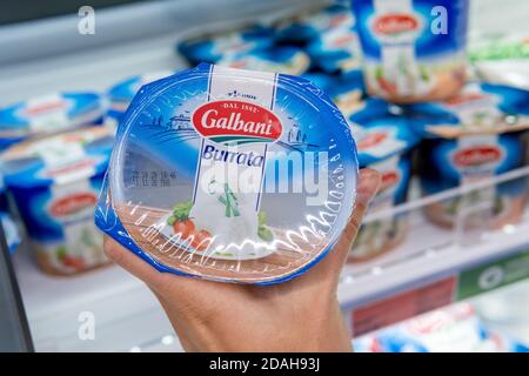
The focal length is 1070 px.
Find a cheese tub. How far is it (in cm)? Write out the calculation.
Location: (229, 176)
Edge pixels: (105, 183), (356, 167)
Span in the image = sqrt((356 - 105)^2 + (183 - 167)^2) = 252 px
Actual span ≈ 11.5 cm
Depth = focal length * actual span / span in the image = 1070 * 11.5 / 252 = 48.8 cm
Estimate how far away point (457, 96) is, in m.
0.71
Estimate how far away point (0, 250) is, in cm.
50.8
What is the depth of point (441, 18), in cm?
65.7
